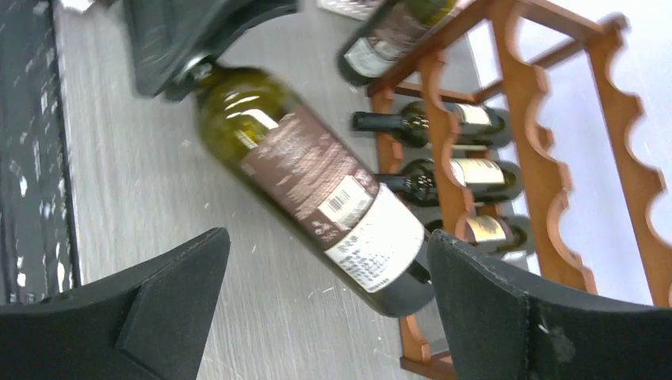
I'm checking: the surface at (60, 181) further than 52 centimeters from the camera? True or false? false
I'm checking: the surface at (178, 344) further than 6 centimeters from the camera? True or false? true
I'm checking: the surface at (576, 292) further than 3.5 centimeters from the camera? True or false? true
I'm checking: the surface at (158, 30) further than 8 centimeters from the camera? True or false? true
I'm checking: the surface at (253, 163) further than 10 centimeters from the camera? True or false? true
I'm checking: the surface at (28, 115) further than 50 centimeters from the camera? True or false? false
